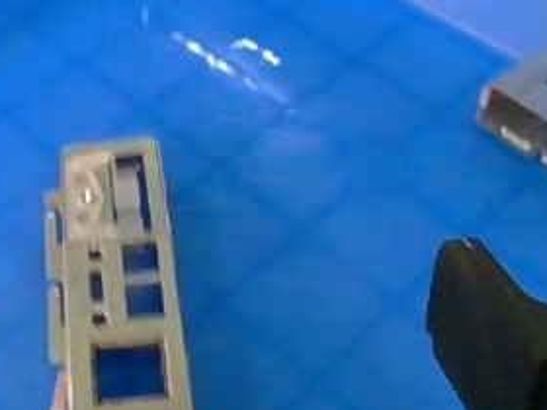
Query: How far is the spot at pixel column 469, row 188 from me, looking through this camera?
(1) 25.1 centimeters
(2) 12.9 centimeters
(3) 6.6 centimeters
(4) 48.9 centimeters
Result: (1)
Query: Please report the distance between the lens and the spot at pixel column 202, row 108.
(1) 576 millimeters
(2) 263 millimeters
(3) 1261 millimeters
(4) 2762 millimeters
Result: (2)
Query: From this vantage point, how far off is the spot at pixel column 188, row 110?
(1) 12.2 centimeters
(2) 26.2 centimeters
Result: (2)
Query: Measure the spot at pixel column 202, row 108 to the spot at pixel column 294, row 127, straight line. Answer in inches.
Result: 1.1 inches
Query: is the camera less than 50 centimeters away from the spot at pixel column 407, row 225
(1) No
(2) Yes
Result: (2)
